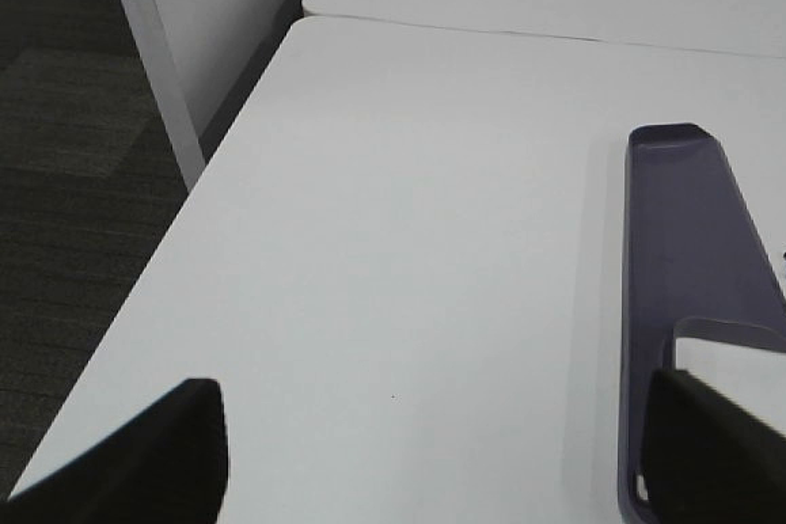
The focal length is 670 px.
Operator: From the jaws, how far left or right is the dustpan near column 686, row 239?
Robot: 20.3cm to the right or so.
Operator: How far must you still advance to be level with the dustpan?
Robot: About 38.6cm.
